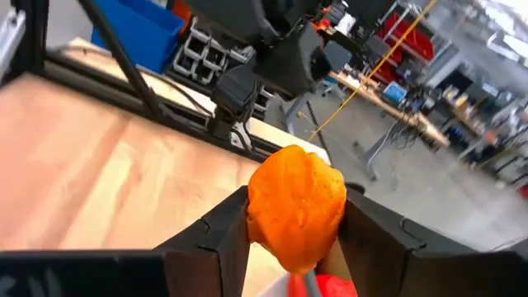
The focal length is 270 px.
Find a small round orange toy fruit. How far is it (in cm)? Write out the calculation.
Pixel: (295, 186)
Endpoints: (254, 172), (335, 239)
Size in pixels = √((335 − 254)² + (239 − 172)²) = 105 px
True size ≈ 3.6 cm
Distance = focal length × true size / size in pixels = 270 × 3.6 / 105 = 9.3 cm
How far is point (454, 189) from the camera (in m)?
4.366
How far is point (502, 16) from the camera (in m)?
4.418
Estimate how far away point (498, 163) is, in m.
4.876
